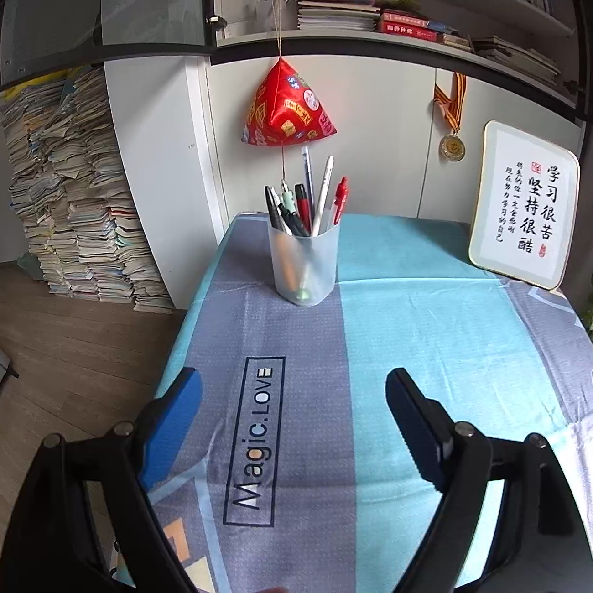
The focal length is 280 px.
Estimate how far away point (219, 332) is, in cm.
30.0
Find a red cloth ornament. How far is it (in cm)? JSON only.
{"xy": [287, 112], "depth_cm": 41.8}
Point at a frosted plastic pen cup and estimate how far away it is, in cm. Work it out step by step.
Position in the image: (303, 262)
Edge pixels: (272, 265), (336, 265)
Apparent size = 336 - 272 = 64 px
Real size: about 7.2 cm
Distance from the camera = focal length * real size / apparent size = 280 * 7.2 / 64 = 31.5 cm
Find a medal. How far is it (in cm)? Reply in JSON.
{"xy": [452, 146], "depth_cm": 52.7}
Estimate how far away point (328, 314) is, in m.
0.32
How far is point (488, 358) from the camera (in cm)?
25.8
